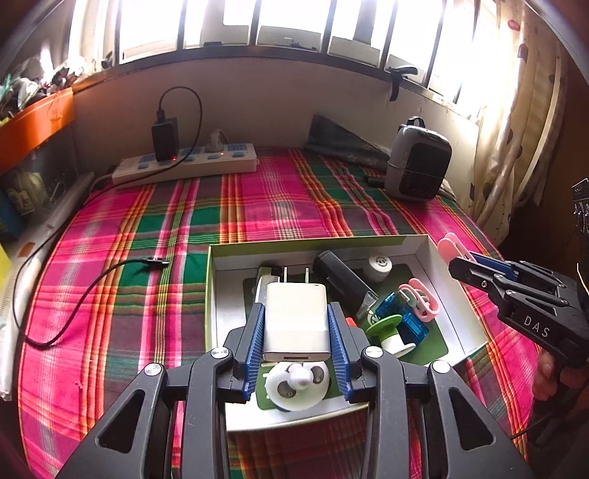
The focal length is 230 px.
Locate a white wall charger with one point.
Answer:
[296,321]

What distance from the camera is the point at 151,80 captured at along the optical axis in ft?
0.879

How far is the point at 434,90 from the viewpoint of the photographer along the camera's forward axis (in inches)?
15.78

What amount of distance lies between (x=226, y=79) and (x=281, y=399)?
0.468 metres

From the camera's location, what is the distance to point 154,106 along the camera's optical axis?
0.305 metres

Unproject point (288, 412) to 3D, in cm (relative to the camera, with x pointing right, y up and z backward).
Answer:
(-0.4, -11.4, -13.1)

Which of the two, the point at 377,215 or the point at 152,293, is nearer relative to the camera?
the point at 152,293

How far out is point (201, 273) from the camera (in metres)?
0.205

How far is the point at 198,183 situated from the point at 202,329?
23.5cm

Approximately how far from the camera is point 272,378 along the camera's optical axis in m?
0.131

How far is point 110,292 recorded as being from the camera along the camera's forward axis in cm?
17.0

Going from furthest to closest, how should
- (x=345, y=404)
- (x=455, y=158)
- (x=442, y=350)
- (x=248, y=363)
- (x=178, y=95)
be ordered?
(x=455, y=158)
(x=178, y=95)
(x=442, y=350)
(x=345, y=404)
(x=248, y=363)

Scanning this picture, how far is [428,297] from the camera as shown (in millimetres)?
200

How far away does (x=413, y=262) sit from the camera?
25.0 cm

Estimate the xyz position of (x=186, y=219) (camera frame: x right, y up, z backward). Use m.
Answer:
(-0.133, 0.039, -0.255)

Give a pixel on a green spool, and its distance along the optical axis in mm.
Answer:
(387,326), 162 mm

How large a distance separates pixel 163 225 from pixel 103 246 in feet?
0.288

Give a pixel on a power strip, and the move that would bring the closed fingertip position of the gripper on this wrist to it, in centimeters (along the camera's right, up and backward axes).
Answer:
[184, 166], offset (-17.2, 16.8, -18.0)

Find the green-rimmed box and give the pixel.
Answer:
[313, 241]

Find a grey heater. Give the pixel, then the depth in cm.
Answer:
[418,168], 31.0 cm

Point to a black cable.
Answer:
(92, 284)

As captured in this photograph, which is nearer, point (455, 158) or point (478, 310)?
point (478, 310)

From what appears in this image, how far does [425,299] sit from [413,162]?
22.3cm
